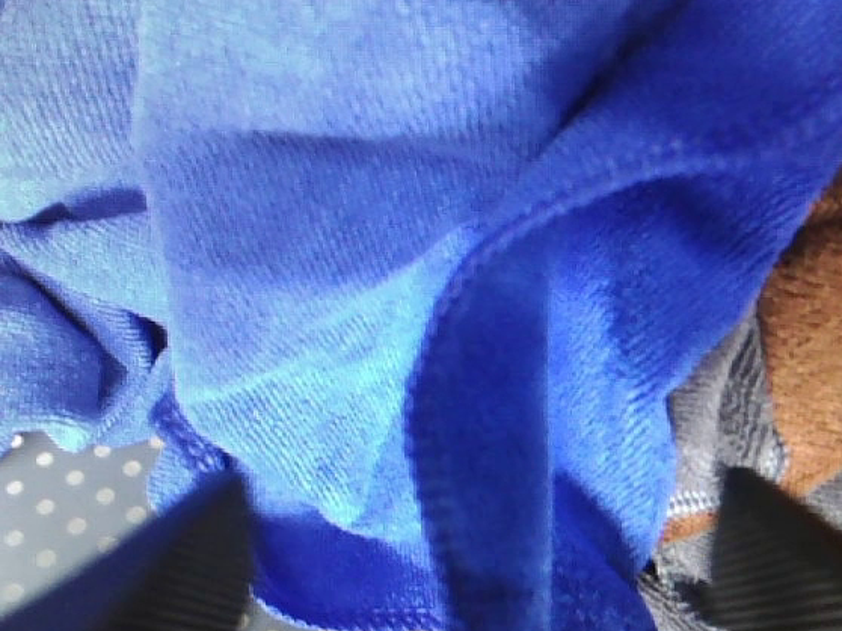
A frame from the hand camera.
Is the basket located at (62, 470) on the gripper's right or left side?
Confirmed: left.
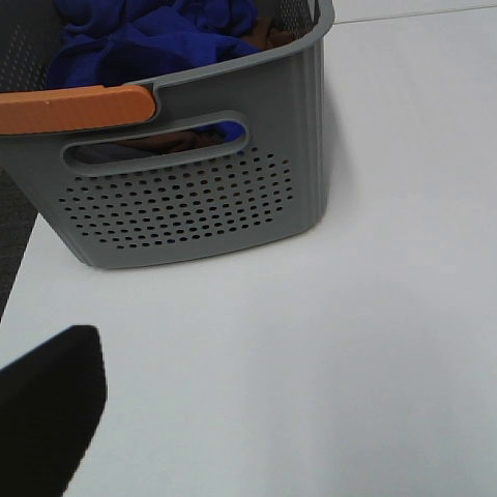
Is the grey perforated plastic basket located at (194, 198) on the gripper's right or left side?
Confirmed: left.
